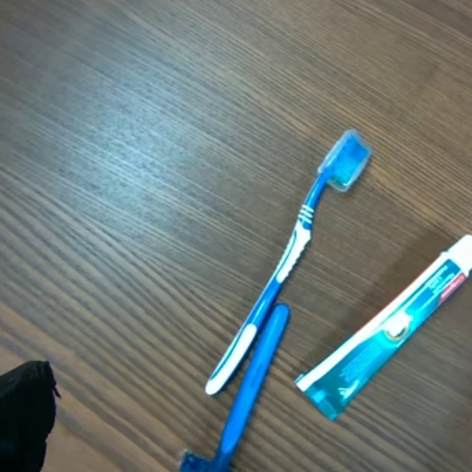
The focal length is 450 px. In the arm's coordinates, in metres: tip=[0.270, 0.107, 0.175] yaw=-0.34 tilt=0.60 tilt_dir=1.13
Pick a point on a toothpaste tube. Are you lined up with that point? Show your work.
Toothpaste tube: at (342, 375)
Where the gripper would land, going straight down: (249, 321)
Error right in the image ~ 0.057 m
Error up in the image ~ -0.032 m
Image right, in the arm's axes = (cos(yaw), sin(yaw)) = (cos(-0.34), sin(-0.34)) = (0.943, -0.333)
Image up, in the arm's axes = (-sin(yaw), cos(yaw)) = (0.333, 0.943)
Move = error right * image right + error up * image up = 0.057 * (0.943, -0.333) + (-0.032) * (0.333, 0.943) = (0.043, -0.049) m
Target = tip + move = (0.270, 0.107) + (0.043, -0.049) = (0.313, 0.058) m
Length of the move = sqrt(0.043**2 + (-0.049)**2) = 0.065 m
Lined up (within 0.02 m)? 0.065 >= 0.02, so no
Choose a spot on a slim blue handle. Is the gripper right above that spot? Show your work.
Slim blue handle: at (247, 395)
Where the gripper would land, going straight down: (249, 321)
Error right in the image ~ 0.000 m
Error up in the image ~ -0.042 m
Image right, in the arm's axes = (cos(yaw), sin(yaw)) = (cos(-0.34), sin(-0.34)) = (0.943, -0.333)
Image up, in the arm's axes = (-sin(yaw), cos(yaw)) = (0.333, 0.943)
Move = error right * image right + error up * image up = 0.000 * (0.943, -0.333) + (-0.042) * (0.333, 0.943) = (-0.014, -0.040) m
Target = tip + move = (0.270, 0.107) + (-0.014, -0.040) = (0.256, 0.067) m
Length of the move = sqrt((-0.014)**2 + (-0.040)**2) = 0.042 m
Lined up (within 0.02 m)? 0.042 >= 0.02, so no
